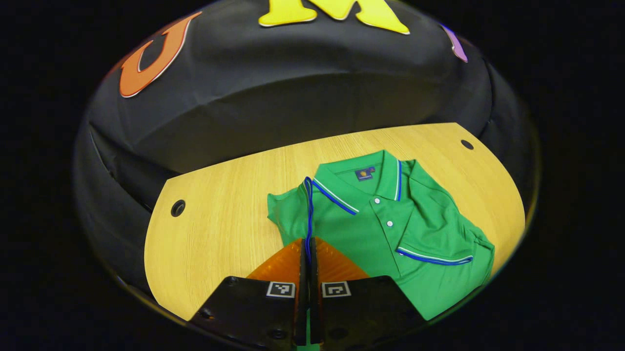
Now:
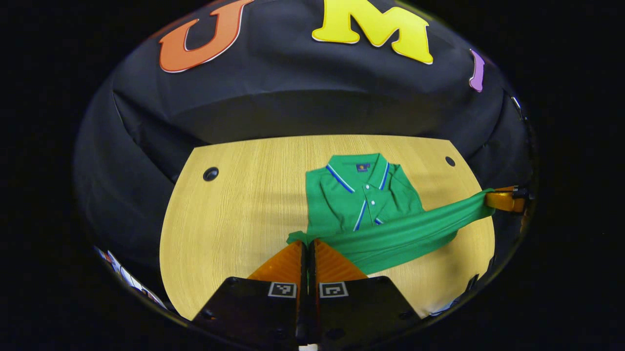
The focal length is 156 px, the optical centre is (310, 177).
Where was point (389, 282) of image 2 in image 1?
on the gripper
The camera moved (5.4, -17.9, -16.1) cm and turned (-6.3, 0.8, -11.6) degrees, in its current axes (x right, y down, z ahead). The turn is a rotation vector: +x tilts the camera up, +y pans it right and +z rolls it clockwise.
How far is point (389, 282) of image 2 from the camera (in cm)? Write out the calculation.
Match in image 1: it moves with the camera, so can't triangulate
Estimated depth ≈ 6.0 cm
